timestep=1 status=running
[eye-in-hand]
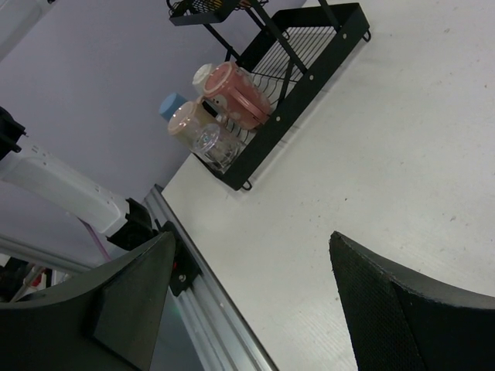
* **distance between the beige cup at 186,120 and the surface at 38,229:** 51.0 cm
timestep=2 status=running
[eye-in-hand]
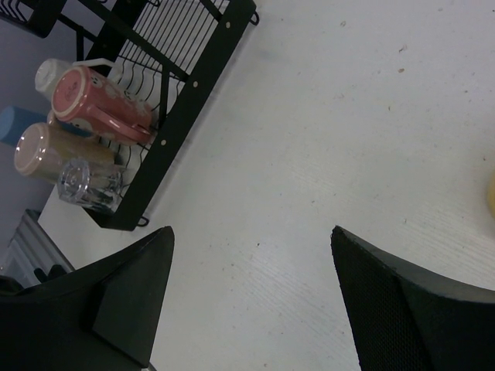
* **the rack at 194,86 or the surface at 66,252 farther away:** the surface at 66,252
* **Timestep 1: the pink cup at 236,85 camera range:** 56.0 cm
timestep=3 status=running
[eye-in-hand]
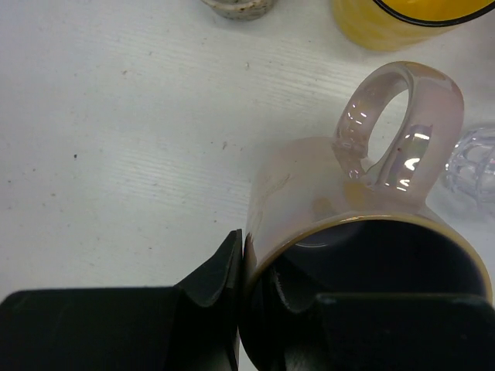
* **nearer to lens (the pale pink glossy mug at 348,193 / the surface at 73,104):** the pale pink glossy mug at 348,193
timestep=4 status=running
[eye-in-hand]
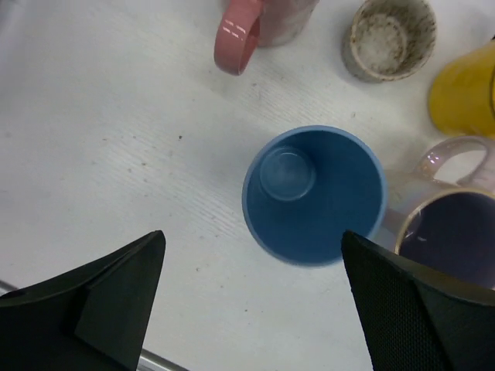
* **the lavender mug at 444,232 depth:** 26.6 cm
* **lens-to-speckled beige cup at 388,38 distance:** 28.1 cm
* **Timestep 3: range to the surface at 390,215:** 9.0 cm
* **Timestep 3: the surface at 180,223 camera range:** 27.7 cm
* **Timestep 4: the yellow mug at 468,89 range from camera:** 24.2 cm
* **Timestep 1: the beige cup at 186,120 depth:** 58.3 cm
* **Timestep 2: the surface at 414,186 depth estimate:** 31.3 cm
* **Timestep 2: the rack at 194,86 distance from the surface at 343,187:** 24.9 cm
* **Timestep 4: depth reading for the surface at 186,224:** 31.5 cm
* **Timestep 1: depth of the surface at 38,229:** 76.4 cm
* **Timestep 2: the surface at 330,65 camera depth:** 39.1 cm
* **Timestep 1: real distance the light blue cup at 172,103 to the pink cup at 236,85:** 16.7 cm
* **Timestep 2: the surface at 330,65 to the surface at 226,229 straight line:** 25.4 cm
